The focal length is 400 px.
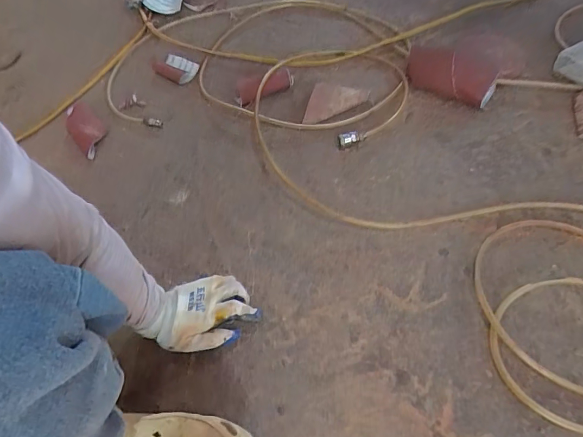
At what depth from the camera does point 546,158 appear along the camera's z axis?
0.66 metres

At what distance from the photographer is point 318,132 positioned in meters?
0.75

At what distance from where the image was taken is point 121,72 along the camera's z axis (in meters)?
0.92

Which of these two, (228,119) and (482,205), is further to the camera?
(228,119)

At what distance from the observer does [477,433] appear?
17.88 inches

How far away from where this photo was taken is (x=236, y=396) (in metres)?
0.51

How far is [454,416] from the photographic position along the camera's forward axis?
466 mm

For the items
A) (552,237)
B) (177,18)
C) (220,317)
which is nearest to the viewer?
(220,317)

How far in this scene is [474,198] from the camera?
2.067ft

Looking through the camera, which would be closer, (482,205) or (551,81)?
(482,205)

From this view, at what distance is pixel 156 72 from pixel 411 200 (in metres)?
0.63

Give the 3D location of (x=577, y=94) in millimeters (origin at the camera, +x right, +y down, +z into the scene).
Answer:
(510, -221, 717)

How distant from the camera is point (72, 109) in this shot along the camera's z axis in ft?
2.74

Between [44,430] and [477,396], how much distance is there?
0.47 m

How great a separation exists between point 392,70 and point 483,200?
1.200ft

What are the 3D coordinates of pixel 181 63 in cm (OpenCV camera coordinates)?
(-25.3, -35.5, 92.1)

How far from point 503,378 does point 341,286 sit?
0.742 feet

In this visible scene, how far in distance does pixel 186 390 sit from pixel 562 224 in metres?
0.57

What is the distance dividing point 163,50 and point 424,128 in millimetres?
631

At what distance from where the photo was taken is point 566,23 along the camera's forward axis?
84.9cm

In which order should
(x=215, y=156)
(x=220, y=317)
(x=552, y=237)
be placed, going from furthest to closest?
(x=215, y=156), (x=552, y=237), (x=220, y=317)

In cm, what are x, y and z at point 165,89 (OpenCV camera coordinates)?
(-27.5, -28.2, 88.0)
